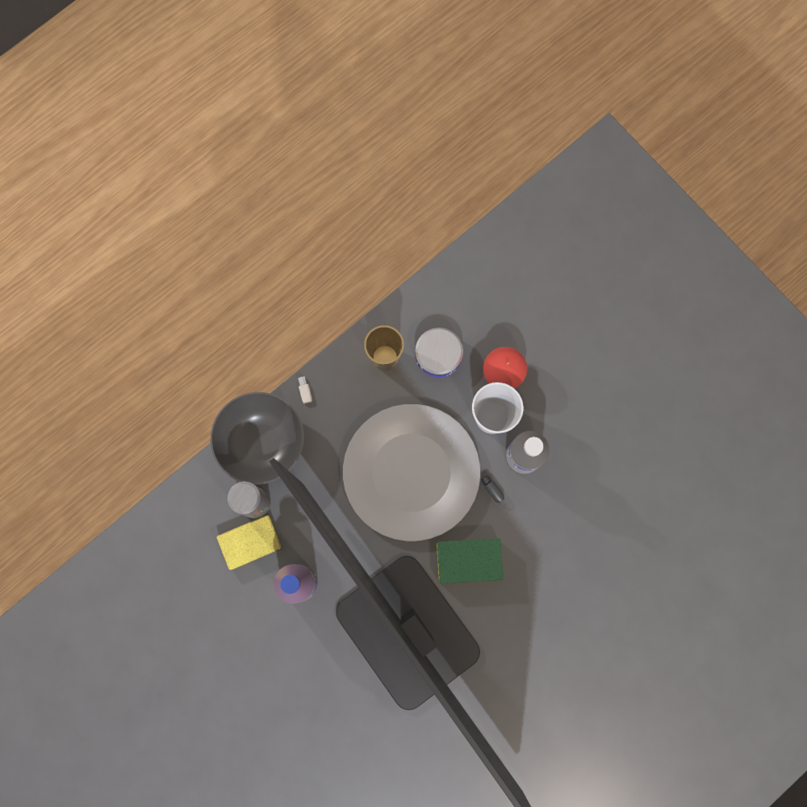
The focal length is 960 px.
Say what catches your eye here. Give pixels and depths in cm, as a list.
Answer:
- cup [384, 346]: 172.8 cm
- plate [411, 472]: 168.9 cm

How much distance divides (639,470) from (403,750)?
63.1 cm

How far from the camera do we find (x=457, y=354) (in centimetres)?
169.4

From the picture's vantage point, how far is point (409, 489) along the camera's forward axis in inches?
66.30

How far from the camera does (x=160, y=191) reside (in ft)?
9.005

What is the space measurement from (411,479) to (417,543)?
11.2 cm

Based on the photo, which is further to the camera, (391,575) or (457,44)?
(457,44)

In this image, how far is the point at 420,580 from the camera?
5.416ft

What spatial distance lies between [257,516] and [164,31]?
71.41 inches

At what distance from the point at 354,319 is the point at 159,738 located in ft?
4.457

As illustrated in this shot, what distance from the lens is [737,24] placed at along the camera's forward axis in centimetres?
283.6

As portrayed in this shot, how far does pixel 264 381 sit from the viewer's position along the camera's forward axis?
8.692 ft

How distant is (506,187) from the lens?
9.014ft

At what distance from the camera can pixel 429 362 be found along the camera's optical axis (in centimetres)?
169.2

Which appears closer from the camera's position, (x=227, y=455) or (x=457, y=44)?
(x=227, y=455)

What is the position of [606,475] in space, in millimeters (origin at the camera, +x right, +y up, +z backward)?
(359, -128, -1692)

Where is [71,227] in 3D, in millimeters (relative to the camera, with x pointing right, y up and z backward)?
(-945, 500, -2726)

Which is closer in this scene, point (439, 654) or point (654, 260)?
point (439, 654)
